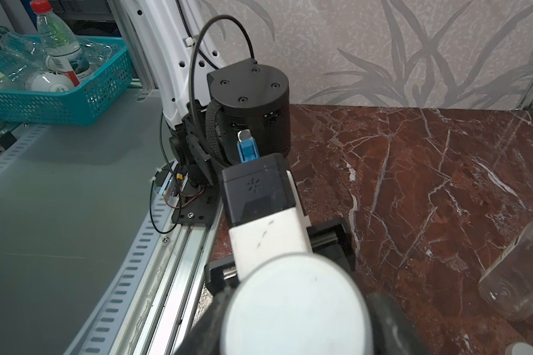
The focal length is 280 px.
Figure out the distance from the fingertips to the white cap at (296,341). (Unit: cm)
2.5 centimeters
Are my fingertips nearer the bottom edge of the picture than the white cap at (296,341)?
no
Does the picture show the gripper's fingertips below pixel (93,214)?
yes
